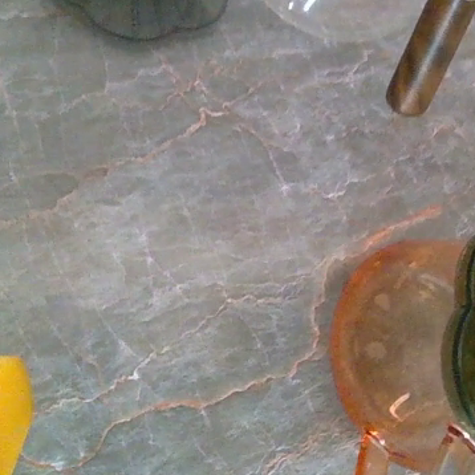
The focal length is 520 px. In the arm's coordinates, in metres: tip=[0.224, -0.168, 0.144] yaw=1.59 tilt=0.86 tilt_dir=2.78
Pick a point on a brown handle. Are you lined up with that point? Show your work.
Brown handle: at (431, 55)
Spot straight below the gripper: (160, 375)
Gap right in the picture ≈ 0.102 m
Gap up in the picture ≈ 0.134 m
Picture right, in the arm's axes = (cos(yaw), sin(yaw)) = (cos(1.59), sin(1.59)) = (-0.019, 1.000)
Picture up, in the arm's axes = (-sin(yaw), cos(yaw)) = (-1.000, -0.019)
Move = gap right * picture right + gap up * picture up = 0.102 * (-0.019, 1.000) + 0.134 * (-1.000, -0.019) = (-0.136, 0.099) m
Goal = tip + move = (0.224, -0.168) + (-0.136, 0.099) = (0.088, -0.069) m
Distance to move = sqrt((-0.136)^2 + 0.099^2) = 0.168 m
Lined up (within 0.02 m)? 0.168 >= 0.02, so no
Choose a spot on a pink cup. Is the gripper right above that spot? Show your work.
Pink cup: at (390, 348)
Spot straight below the gripper: (160, 375)
Gap right in the picture ≈ 0.106 m
Gap up in the picture ≈ 0.011 m
Picture right, in the arm's axes = (cos(yaw), sin(yaw)) = (cos(1.59), sin(1.59)) = (-0.019, 1.000)
Picture up, in the arm's axes = (-sin(yaw), cos(yaw)) = (-1.000, -0.019)
Move = gap right * picture right + gap up * picture up = 0.106 * (-0.019, 1.000) + 0.011 * (-1.000, -0.019) = (-0.013, 0.106) m
Goal = tip + move = (0.224, -0.168) + (-0.013, 0.106) = (0.211, -0.062) m
Distance to move = sqrt((-0.013)^2 + 0.106^2) = 0.107 m
Lined up (within 0.02 m)? 0.107 >= 0.02, so no
